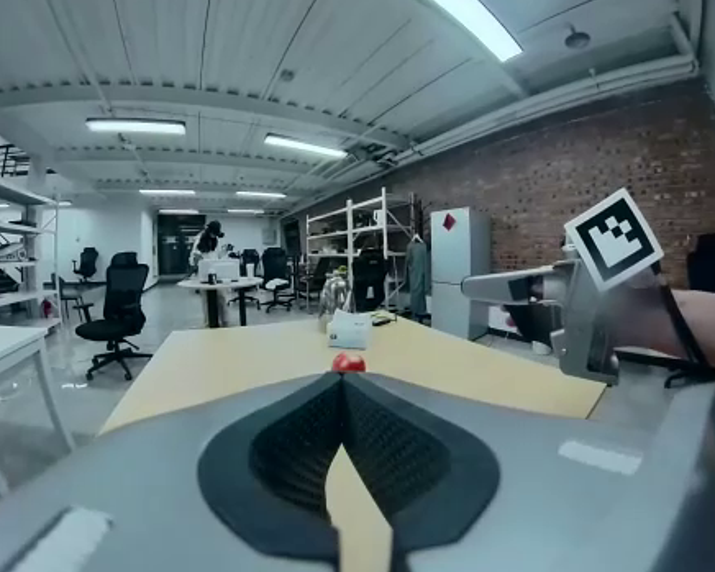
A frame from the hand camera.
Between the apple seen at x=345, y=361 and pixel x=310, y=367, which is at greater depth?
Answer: pixel x=310, y=367
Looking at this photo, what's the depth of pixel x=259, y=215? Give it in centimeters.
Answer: 516.7 cm
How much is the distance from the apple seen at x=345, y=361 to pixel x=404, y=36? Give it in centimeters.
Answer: 243.4 cm
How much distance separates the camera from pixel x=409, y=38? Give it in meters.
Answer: 1.468 m
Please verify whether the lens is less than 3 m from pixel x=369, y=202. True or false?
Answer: false
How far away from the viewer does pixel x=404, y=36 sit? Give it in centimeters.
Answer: 145.1 cm
